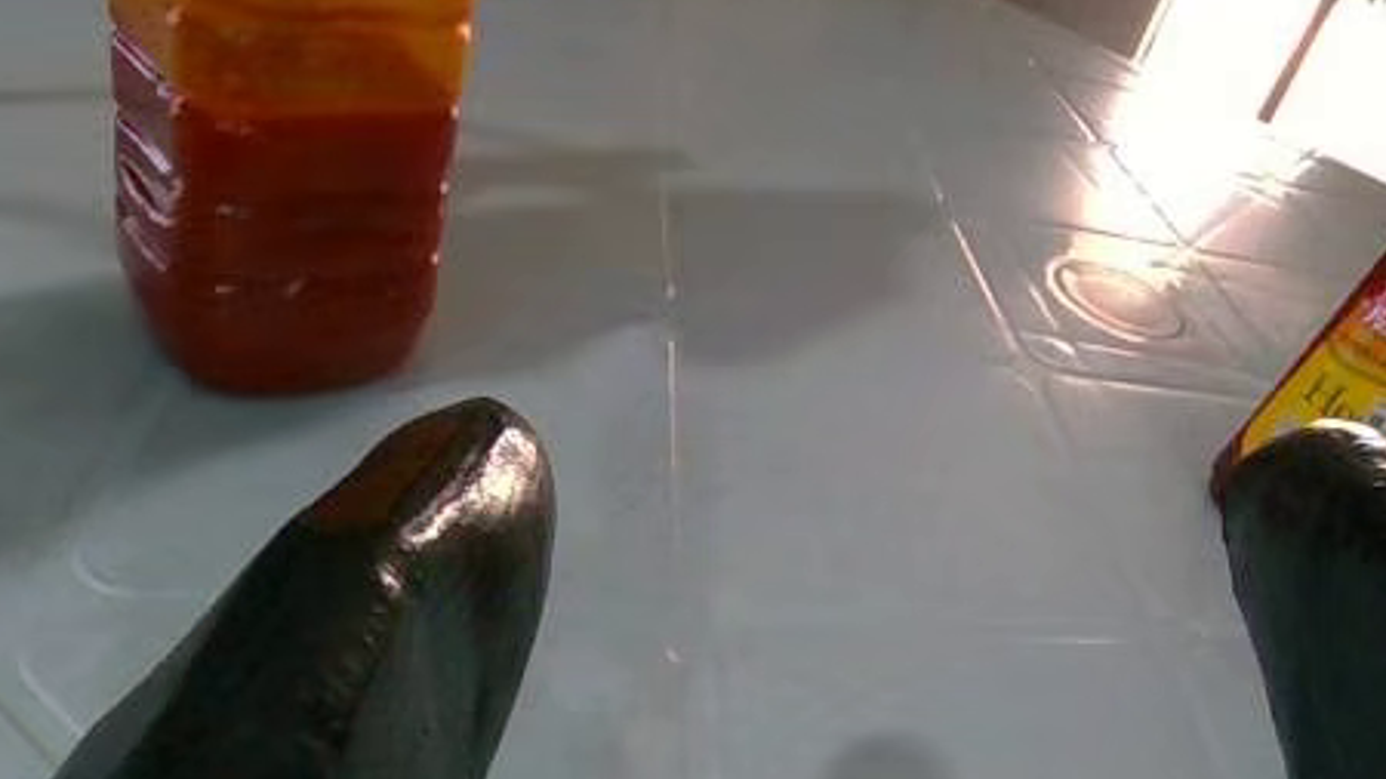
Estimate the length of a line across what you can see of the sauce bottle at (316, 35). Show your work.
Physical span: about 6.1 cm
Edges: (112, 35), (466, 35)
Apparent span = 466 - 112 = 354 px
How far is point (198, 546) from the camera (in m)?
0.217
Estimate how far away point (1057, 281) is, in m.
0.445
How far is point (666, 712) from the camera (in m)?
0.217
